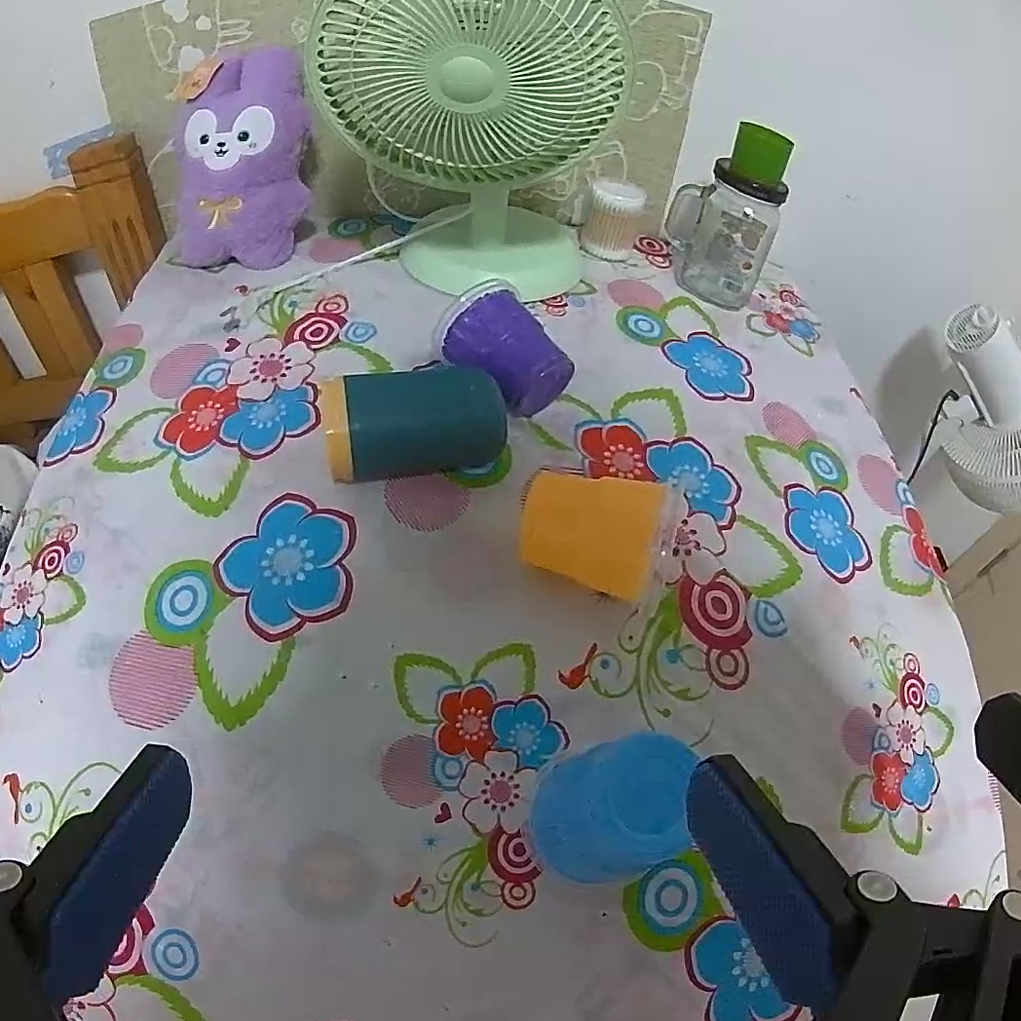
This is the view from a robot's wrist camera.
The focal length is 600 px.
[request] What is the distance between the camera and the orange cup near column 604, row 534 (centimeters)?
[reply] Depth: 29.7 centimeters.
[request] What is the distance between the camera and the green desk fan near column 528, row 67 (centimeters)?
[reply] Depth: 26.6 centimeters.
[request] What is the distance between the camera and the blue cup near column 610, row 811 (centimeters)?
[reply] Depth: 20.8 centimeters.
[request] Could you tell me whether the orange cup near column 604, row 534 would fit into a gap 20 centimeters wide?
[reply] Yes
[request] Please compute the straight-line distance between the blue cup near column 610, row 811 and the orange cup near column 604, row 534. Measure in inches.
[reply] Roughly 5.6 inches.
